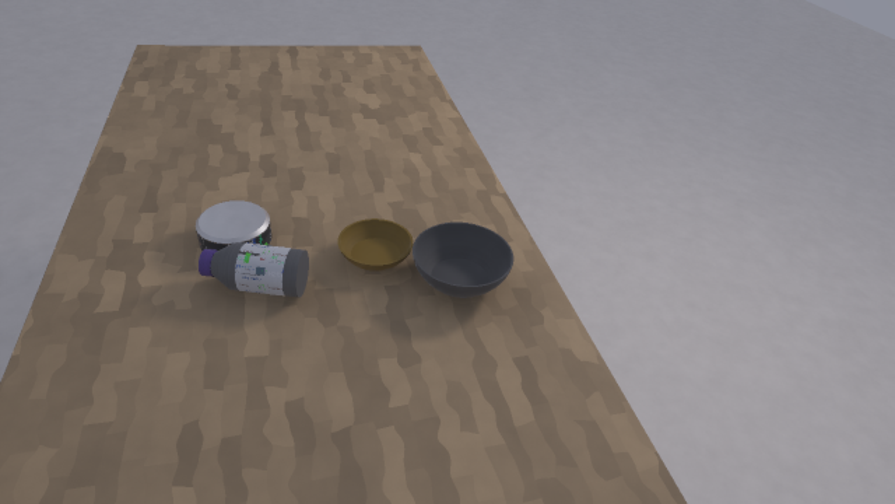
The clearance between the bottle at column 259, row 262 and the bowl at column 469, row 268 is 119mm.
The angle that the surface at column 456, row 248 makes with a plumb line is 41 deg.
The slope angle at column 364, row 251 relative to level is 0 deg.
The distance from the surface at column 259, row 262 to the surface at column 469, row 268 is 246mm.
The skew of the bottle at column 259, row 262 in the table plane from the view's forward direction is 90 deg.
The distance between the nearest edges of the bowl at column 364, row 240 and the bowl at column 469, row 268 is 9mm.
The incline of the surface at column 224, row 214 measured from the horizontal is 0 deg.
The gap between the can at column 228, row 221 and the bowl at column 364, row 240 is 85mm.
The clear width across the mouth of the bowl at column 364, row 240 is 86mm.
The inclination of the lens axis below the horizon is 39 deg.
